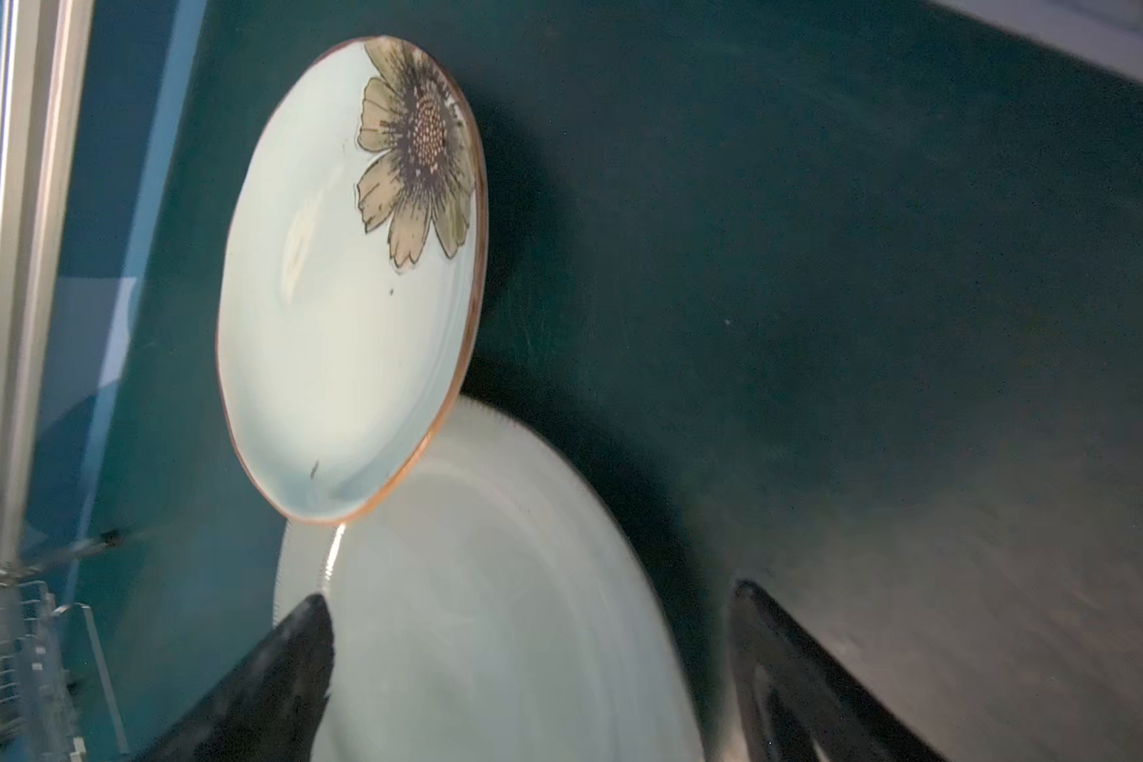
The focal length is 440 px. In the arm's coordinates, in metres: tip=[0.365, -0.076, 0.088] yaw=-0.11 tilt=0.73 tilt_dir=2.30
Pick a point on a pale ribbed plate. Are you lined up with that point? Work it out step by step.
Pale ribbed plate: at (508, 666)
Where the gripper would land, going straight down: (605, 532)
Error right in the picture ~ -0.048 m
Error up in the picture ~ -0.066 m
Picture right, in the arm's axes = (cos(yaw), sin(yaw)) = (cos(-0.11), sin(-0.11)) = (0.994, -0.110)
Picture up, in the arm's axes = (-sin(yaw), cos(yaw)) = (0.110, 0.994)
Move = error right * picture right + error up * picture up = -0.048 * (0.994, -0.110) + (-0.066) * (0.110, 0.994) = (-0.055, -0.060) m
Goal = tip + move = (0.365, -0.076) + (-0.055, -0.060) = (0.310, -0.136) m
Distance to move = sqrt((-0.055)**2 + (-0.060)**2) = 0.081 m
Lined up (within 0.02 m)? 0.081 >= 0.02, so no
